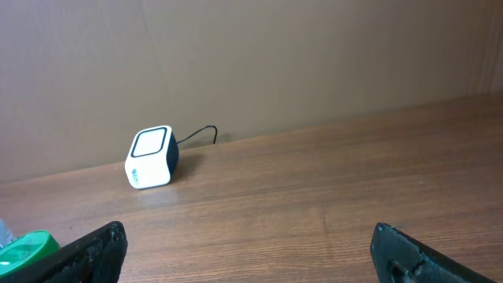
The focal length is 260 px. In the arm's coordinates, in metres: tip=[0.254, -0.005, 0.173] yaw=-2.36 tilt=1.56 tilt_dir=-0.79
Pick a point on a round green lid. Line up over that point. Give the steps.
Round green lid: at (35, 244)
Going straight down, the gripper lands: below the picture
Offset right in the picture ~ -0.276 m
Offset up in the picture ~ 0.140 m
Picture right, in the arm's axes = (cos(yaw), sin(yaw)) = (cos(-2.36), sin(-2.36)) = (-0.710, -0.704)
Picture up, in the arm's axes = (-sin(yaw), cos(yaw)) = (0.704, -0.710)
Move = offset right * picture right + offset up * picture up = -0.276 * (-0.710, -0.704) + 0.140 * (0.704, -0.710) = (0.295, 0.095) m
New position = tip + move = (0.254, -0.005) + (0.295, 0.095) = (0.549, 0.090) m
Length of the move = sqrt(0.295**2 + 0.095**2) = 0.310 m
Lined up already (within 0.02 m)? 0.310 >= 0.02, so no
